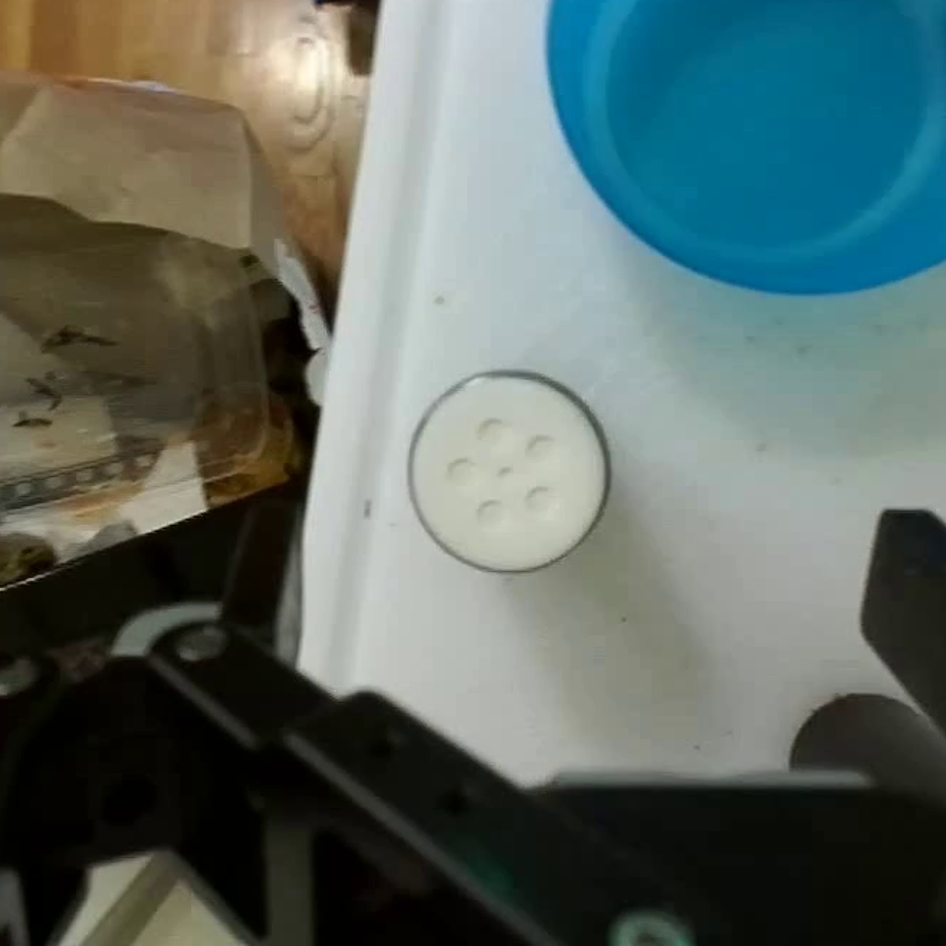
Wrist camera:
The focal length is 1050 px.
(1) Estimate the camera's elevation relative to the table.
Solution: The camera is 11.9 in above the table.
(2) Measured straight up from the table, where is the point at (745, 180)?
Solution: Measured up from the table, the point at (745, 180) is at 0.0 in.
